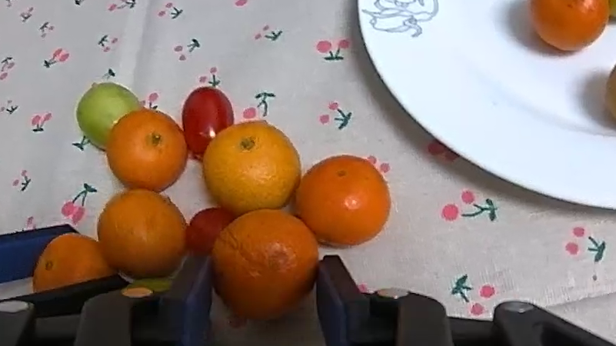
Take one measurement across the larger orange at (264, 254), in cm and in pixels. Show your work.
True size ≈ 2.8 cm
Opposite edges: (264, 210), (264, 319)
Size in the image = 319 − 210 = 109 px
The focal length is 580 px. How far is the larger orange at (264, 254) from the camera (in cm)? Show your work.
Distance from the camera = focal length × true size ÷ size in the image = 580 × 2.8 ÷ 109 = 14.9 cm
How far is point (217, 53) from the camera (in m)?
0.26
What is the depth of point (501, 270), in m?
0.16
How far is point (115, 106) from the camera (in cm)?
23.6
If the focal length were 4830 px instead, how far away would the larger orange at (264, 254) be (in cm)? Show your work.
Distance from the camera = focal length × true size ÷ size in the image = 4830 × 2.8 ÷ 109 = 124.1 cm
